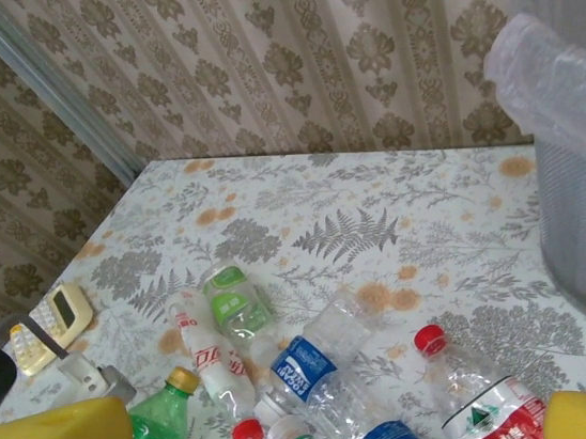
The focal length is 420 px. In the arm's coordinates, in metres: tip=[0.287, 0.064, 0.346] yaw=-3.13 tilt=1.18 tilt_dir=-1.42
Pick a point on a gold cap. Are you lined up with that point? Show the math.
Gold cap: pixel (181, 378)
Going straight down, the gripper lands: below the image
Gap right in the image: about -0.243 m
Gap up in the image: about 0.150 m
Image right, in the arm's axes = (cos(yaw), sin(yaw)) = (cos(-3.13), sin(-3.13)) = (-1.000, -0.012)
Image up, in the arm's axes = (-sin(yaw), cos(yaw)) = (0.012, -1.000)
Move = gap right * image right + gap up * image up = -0.243 * (-1.000, -0.012) + 0.150 * (0.012, -1.000) = (0.245, -0.147) m
Goal = tip + move = (0.287, 0.064) + (0.245, -0.147) = (0.532, -0.083) m
Distance to move = sqrt(0.245^2 + (-0.147)^2) = 0.286 m
Lined up (within 0.02 m)? 0.286 >= 0.02, so no
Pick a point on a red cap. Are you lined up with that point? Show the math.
Red cap: pixel (247, 433)
Going straight down, the gripper lands: below the image
Gap right in the image: about -0.191 m
Gap up in the image: about 0.105 m
Image right, in the arm's axes = (cos(yaw), sin(yaw)) = (cos(-3.13), sin(-3.13)) = (-1.000, -0.012)
Image up, in the arm's axes = (-sin(yaw), cos(yaw)) = (0.012, -1.000)
Move = gap right * image right + gap up * image up = -0.191 * (-1.000, -0.012) + 0.105 * (0.012, -1.000) = (0.192, -0.103) m
Goal = tip + move = (0.287, 0.064) + (0.192, -0.103) = (0.479, -0.039) m
Distance to move = sqrt(0.192^2 + (-0.103)^2) = 0.218 m
Lined up (within 0.02 m)? 0.218 >= 0.02, so no
